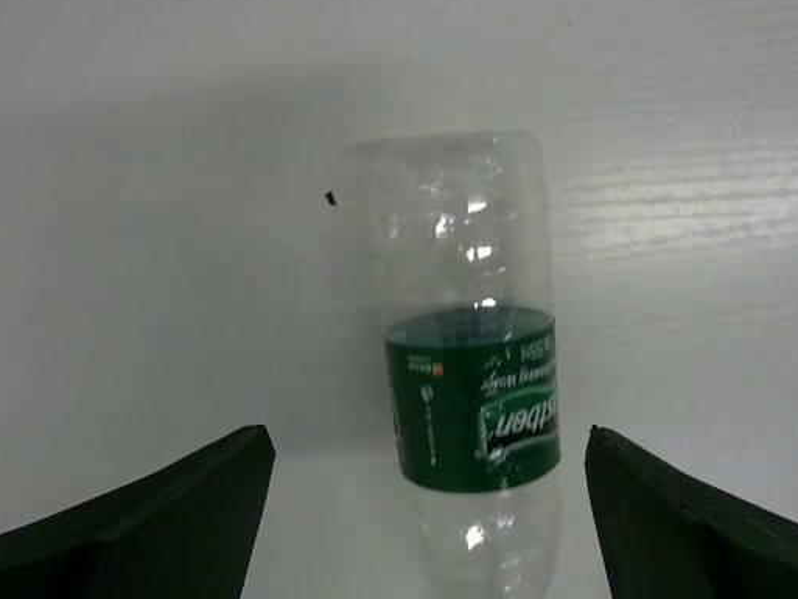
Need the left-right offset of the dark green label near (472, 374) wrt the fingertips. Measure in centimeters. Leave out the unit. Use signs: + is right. +1.5
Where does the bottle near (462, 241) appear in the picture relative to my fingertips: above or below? above
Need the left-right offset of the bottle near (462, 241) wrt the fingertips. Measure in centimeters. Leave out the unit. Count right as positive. +1.3
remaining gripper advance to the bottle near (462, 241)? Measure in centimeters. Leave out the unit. 11.7
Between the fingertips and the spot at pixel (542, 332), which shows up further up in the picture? the spot at pixel (542, 332)
